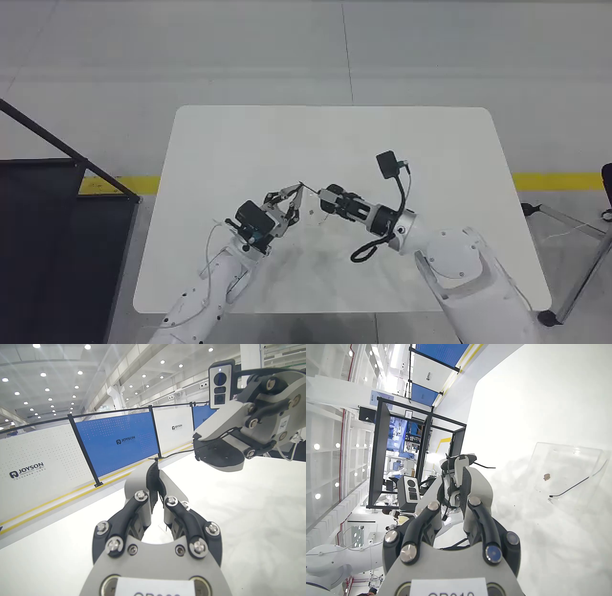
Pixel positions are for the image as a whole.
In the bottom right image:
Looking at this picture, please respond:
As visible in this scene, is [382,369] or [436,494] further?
[382,369]

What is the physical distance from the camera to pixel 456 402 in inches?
87.69

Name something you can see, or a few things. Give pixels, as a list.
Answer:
- spare zip tie (580, 482)

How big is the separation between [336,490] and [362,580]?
300.1cm

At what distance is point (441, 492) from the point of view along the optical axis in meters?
0.11

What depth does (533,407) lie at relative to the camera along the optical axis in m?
0.27

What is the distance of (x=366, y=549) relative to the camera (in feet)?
1.32

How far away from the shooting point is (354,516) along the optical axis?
3741mm

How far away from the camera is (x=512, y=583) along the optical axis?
4.6cm

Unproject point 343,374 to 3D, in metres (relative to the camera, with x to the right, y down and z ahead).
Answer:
(-3.220, -2.561, 2.867)

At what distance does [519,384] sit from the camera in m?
0.31

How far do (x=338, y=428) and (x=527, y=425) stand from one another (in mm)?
4980

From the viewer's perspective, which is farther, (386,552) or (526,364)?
(526,364)

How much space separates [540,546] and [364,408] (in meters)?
3.64

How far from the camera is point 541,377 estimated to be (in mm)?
256

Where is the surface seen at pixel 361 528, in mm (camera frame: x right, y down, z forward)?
(-3320, 2150, 3768)

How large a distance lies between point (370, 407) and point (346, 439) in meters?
1.74

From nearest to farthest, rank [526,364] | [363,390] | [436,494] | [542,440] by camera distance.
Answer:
1. [436,494]
2. [542,440]
3. [526,364]
4. [363,390]
